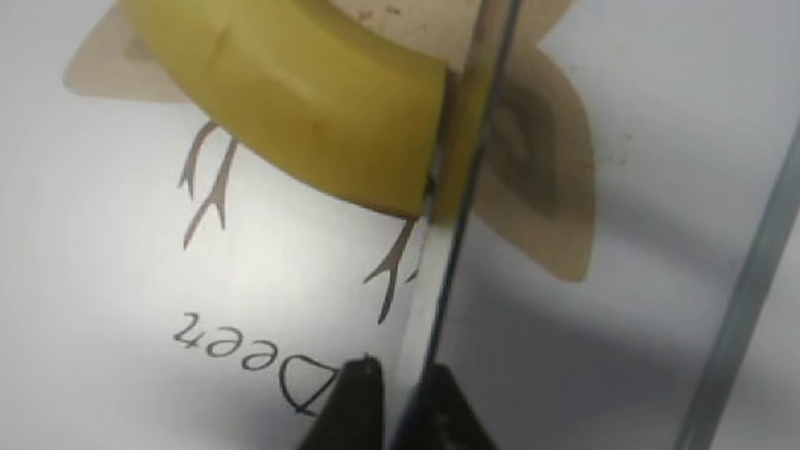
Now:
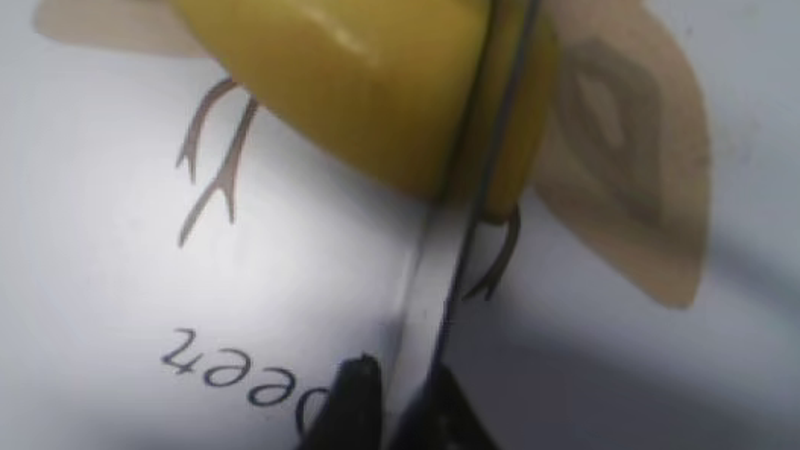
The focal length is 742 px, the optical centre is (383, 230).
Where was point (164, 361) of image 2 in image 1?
[176, 338]
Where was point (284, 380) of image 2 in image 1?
[269, 350]
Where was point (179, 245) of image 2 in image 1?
[184, 247]
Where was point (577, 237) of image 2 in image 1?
[493, 230]
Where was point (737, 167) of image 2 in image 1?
[616, 170]
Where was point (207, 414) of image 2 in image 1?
[210, 378]
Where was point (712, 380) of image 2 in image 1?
[605, 338]
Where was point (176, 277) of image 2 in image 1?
[182, 273]
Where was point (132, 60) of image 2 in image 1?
[141, 106]
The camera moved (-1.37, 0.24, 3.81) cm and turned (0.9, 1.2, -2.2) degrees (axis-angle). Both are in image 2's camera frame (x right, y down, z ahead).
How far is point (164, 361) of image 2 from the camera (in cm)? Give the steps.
In image 1: (176, 338)
Lens distortion: small
Corrected for the turn = (176, 338) rotated by (-0.9, -1.2, 2.2) degrees = (154, 342)
Parallax in y = 342 - 361 = -19 px
Pixels from centre = 342 - 230 = 112 px
Depth = (focal length * move down - pixels from centre * move ahead) / parallax = (742 * 0.24 - 112 * 3.81) / (-19) = (178.08 - 426.72) / (-19) = -248.64 / (-19) = 13.1 cm
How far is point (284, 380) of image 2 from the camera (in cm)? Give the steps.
In image 1: (269, 350)
Lens distortion: small
Corrected for the turn = (269, 350) rotated by (-0.9, -1.2, 2.2) degrees = (248, 358)
Parallax in x = 248 - 284 = -36 px
Pixels from centre = 248 - 383 = -135 px
Depth = (focal length * move right - pixels from centre * move ahead) / parallax = (742 * (-1.37) - (-135) * 3.81) / (-36) = (-1016.54 - (-514.35)) / (-36) = -502.19 / (-36) = 13.9 cm
